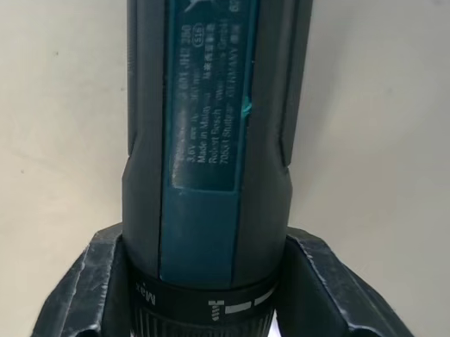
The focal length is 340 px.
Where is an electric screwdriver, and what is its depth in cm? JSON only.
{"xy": [216, 55], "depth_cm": 5.8}
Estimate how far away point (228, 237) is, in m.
0.07
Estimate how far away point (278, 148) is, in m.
0.07
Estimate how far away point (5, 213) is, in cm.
11.1
